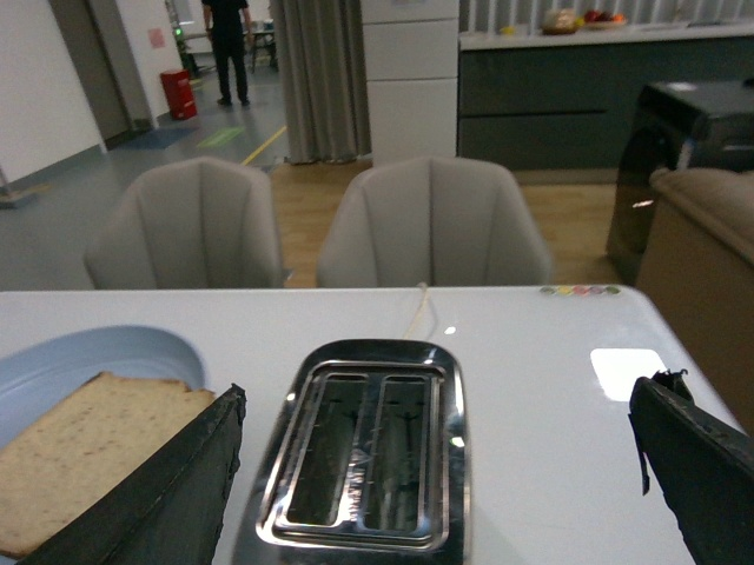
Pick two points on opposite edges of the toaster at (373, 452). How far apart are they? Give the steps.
Physical size ~ 15.3 cm
Edges: (265, 452), (468, 452)
Apparent size = 468 - 265 = 203 px
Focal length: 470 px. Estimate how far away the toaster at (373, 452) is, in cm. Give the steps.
Depth = focal length * physical size / apparent size = 470 * 15.3 / 203 = 35.4 cm
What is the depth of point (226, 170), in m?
1.099
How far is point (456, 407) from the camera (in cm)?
38.3
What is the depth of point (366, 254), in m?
1.036
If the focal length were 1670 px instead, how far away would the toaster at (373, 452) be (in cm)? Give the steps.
Depth = focal length * physical size / apparent size = 1670 * 15.3 / 203 = 125.9 cm
